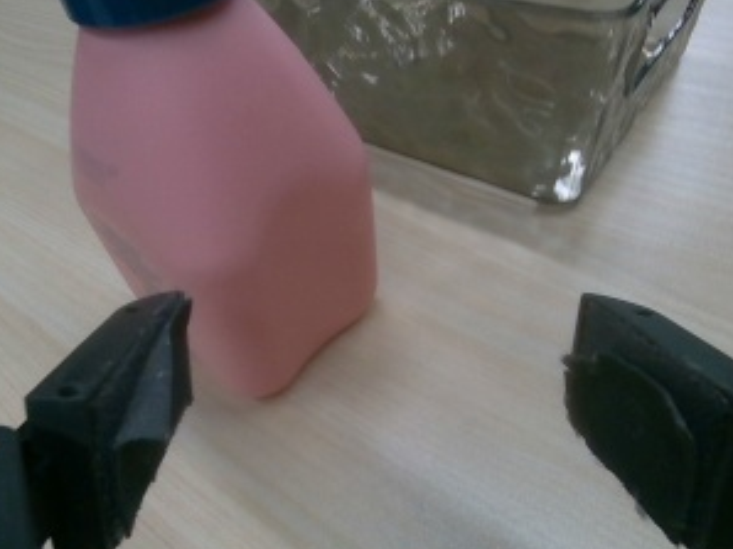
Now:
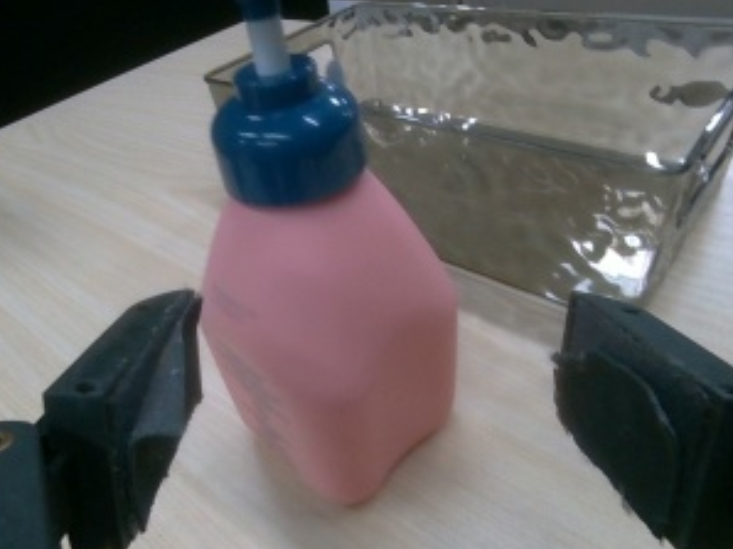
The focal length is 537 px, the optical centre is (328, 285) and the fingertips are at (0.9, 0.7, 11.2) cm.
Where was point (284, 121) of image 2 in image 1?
out of view
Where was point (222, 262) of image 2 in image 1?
[78, 112]
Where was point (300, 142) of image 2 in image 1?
out of view
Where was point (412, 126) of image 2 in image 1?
out of view
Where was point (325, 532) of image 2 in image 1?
[236, 428]
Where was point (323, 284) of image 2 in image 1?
[192, 129]
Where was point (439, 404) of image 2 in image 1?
[359, 289]
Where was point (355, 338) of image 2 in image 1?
[237, 199]
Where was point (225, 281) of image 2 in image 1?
[82, 135]
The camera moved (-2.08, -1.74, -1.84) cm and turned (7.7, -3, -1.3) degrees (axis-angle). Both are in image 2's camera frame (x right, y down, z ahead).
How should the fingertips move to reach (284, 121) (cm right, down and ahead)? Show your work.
Match in image 1: out of view, so can't triangulate
Depth ≈ 12.1 cm
Right of the camera = (x - centre x) × depth / focal length = (284 - 328) × 12.1 / 537 = -1.0 cm
Down from the camera = (y - centre y) × depth / focal length = (121 - 285) × 12.1 / 537 = -3.7 cm
Offset = (right, down, depth) - fingertips = (-1.0, -3.7, 12.1) - (0.9, 0.7, 11.2) = (-1.9, -4.4, 0.9) cm
Would closing now pinch that exact spot? no
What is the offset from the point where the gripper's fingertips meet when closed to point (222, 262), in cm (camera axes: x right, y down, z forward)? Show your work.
Match in image 1: (78, 112)
Lens distortion: small
Without the rotation = (78, 112) rotated by (-7.7, 3, 1.3) degrees = (122, 187)
Parallax in x = 122 - 222 = -100 px
Pixels from centre = 122 - 328 = -206 px
Depth = (focal length × move right - pixels from centre × move ahead) / parallax = (537 × (-2.08) - (-206) × (-1.84)) / (-100) = (-1116.96 - 379.04) / (-100) = -1496 / (-100) = 15.0 cm
Right of the camera = (x - centre x) × depth / focal length = (222 - 328) × 15.0 / 537 = -3.0 cm
Down from the camera = (y - centre y) × depth / focal length = (262 - 285) × 15.0 / 537 = -0.6 cm
Offset = (right, down, depth) - fingertips = (-3.0, -0.6, 15.0) - (0.9, 0.7, 11.2) = (-3.9, -1.3, 3.8) cm
Would closing now pinch that exact spot? no
